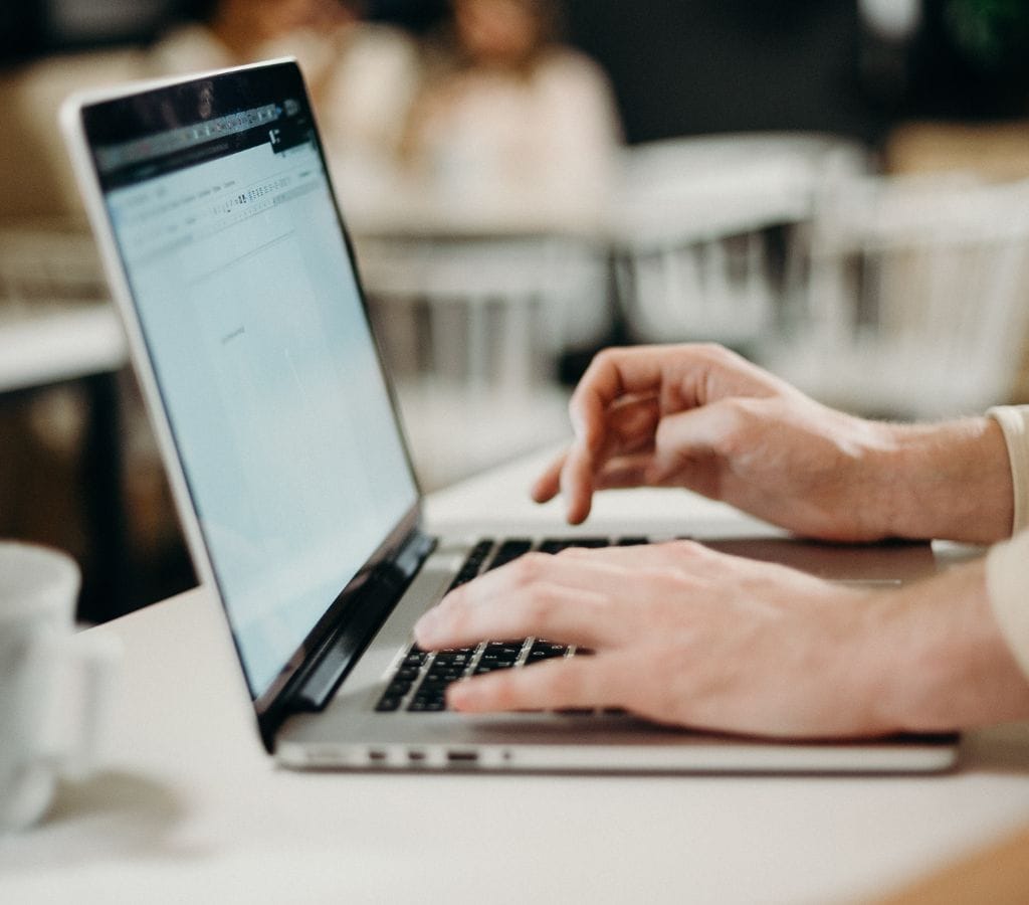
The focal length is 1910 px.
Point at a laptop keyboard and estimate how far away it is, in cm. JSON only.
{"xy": [486, 655], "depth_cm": 67.9}
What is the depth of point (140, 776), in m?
0.64
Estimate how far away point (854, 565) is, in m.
0.77
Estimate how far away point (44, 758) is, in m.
0.60
